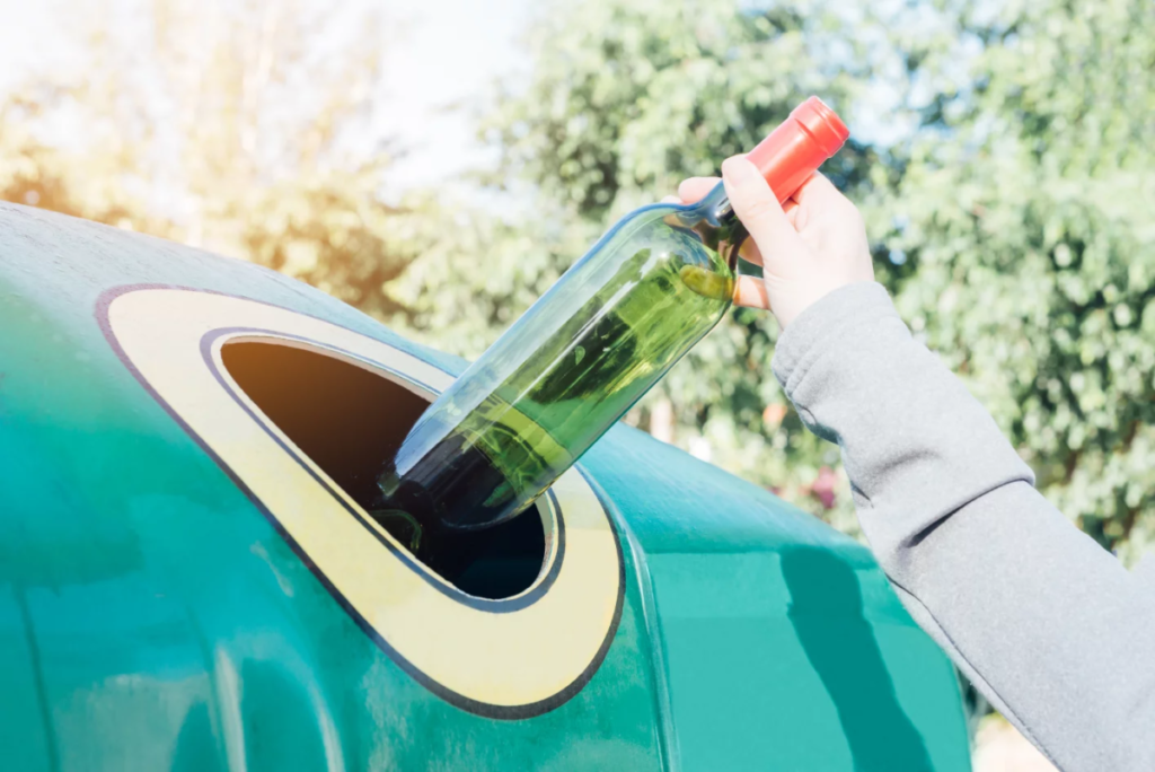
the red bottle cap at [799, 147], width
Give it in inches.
About 1 inch, judging by the image.

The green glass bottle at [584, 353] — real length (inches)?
Roughly 11 inches.

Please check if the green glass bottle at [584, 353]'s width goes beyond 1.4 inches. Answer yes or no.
Yes

